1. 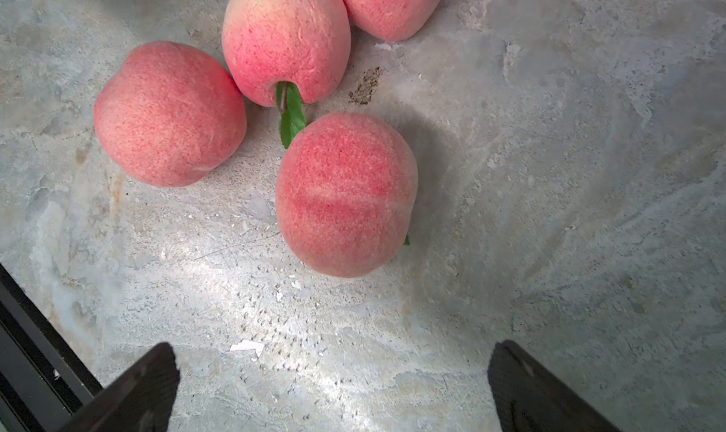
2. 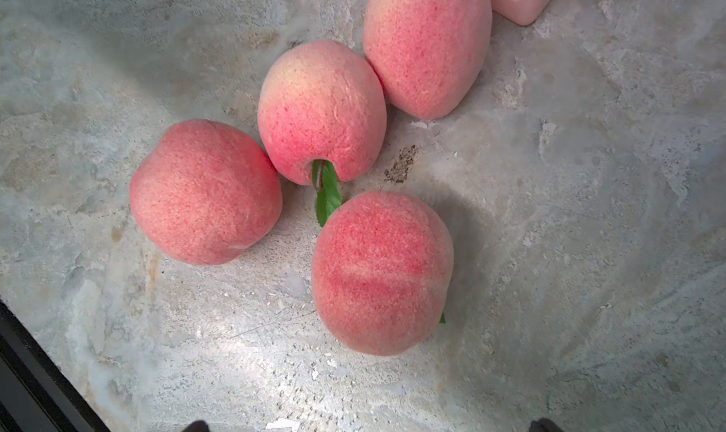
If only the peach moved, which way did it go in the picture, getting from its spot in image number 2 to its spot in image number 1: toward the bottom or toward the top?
Toward the top.
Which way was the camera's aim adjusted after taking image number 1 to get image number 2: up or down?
Up.
